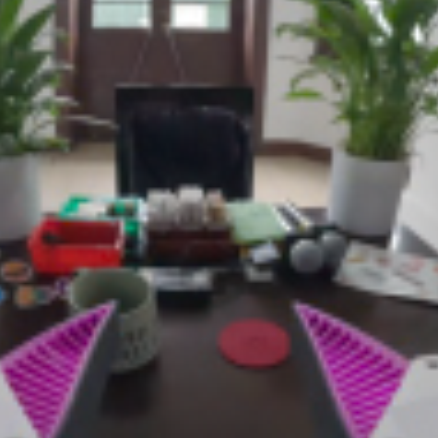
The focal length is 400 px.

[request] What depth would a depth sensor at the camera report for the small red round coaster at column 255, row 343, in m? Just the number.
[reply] 0.49
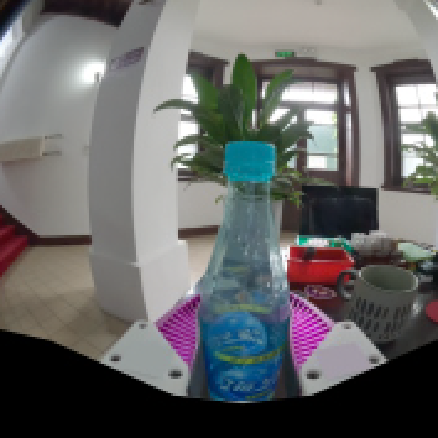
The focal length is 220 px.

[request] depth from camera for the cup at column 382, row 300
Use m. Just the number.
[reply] 0.18
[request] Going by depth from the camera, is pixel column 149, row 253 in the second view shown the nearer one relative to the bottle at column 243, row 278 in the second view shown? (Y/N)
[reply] N.
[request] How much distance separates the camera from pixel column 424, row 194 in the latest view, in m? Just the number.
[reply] 1.97
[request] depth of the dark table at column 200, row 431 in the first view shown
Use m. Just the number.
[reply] 0.36
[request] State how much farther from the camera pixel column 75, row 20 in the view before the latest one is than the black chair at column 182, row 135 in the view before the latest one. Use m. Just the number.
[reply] 2.10
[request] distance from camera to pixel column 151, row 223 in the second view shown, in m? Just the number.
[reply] 1.22
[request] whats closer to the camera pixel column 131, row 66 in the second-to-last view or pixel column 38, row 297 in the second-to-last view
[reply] pixel column 38, row 297 in the second-to-last view
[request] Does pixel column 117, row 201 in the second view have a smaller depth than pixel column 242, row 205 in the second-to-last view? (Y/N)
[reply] N.
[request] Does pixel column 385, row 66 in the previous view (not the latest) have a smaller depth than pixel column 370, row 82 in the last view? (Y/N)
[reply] Y.
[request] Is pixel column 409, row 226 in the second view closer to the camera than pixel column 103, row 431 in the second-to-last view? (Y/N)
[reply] N.
